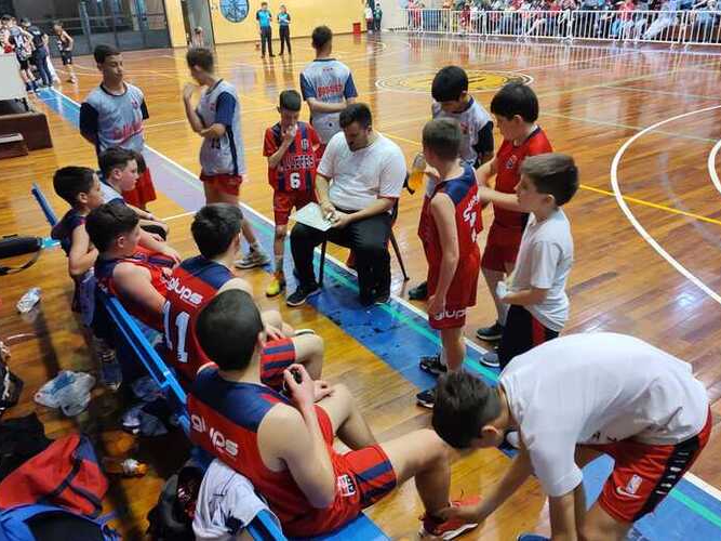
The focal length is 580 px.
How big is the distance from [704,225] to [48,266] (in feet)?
20.5

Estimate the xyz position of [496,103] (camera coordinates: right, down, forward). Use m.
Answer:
(0.75, -0.91, 3.17)

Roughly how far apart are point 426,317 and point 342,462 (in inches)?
86.6

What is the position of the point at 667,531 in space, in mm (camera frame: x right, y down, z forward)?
(1339, 1138, 2530)

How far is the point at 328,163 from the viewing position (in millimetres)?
4464

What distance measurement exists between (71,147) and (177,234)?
202 inches

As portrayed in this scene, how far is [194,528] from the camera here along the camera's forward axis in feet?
6.44

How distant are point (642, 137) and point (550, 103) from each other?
8.94 feet

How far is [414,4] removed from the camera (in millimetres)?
28404

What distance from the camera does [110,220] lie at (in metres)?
3.08

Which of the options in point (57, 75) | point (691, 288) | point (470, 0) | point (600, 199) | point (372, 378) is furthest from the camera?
point (470, 0)

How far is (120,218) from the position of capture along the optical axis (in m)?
3.11

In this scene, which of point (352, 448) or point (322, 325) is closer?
point (352, 448)

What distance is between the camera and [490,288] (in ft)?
13.0

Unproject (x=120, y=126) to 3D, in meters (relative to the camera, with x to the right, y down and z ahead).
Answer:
(-2.00, -1.20, 4.81)

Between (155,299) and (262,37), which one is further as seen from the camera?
(262,37)

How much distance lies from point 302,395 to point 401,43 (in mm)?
22831

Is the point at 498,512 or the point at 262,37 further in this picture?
the point at 262,37

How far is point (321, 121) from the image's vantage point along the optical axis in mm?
5522

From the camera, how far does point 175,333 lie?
2783mm

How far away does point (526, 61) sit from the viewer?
1627cm

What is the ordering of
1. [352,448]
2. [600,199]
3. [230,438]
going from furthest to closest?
[600,199], [352,448], [230,438]

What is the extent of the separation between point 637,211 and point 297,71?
42.4ft
